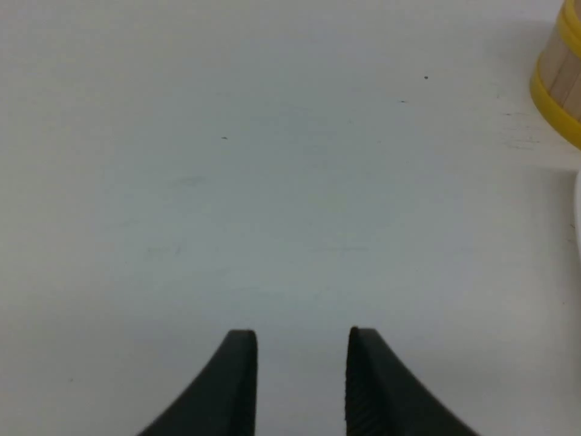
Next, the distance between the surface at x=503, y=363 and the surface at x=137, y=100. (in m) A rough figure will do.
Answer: roughly 0.28 m
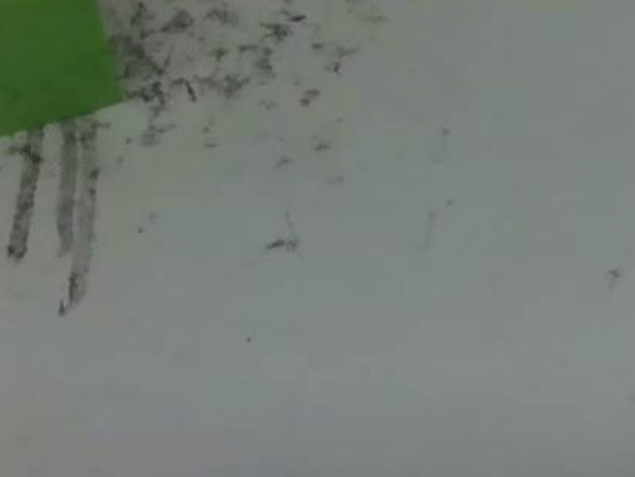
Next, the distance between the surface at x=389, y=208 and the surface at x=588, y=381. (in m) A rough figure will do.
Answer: roughly 0.07 m
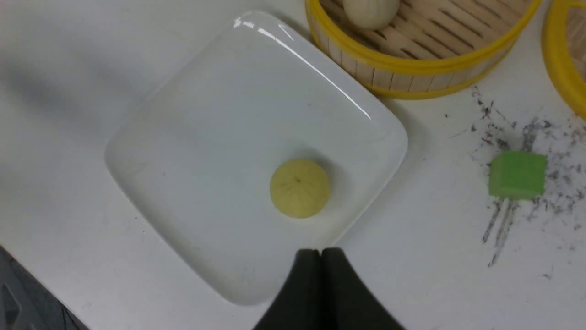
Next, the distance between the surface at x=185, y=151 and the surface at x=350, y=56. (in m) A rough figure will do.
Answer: roughly 0.19 m
